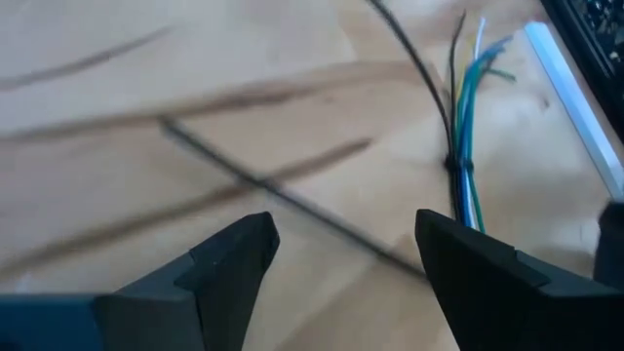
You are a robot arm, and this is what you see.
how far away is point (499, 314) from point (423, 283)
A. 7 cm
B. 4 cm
A.
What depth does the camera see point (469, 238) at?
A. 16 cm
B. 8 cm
B.
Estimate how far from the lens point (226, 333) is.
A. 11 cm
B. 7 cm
B.
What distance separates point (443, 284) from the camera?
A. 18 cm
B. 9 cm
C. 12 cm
B.
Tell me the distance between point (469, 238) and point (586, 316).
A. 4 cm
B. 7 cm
A.
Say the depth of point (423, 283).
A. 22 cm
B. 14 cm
B.
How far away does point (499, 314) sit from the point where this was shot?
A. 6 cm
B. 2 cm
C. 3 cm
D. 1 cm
A.
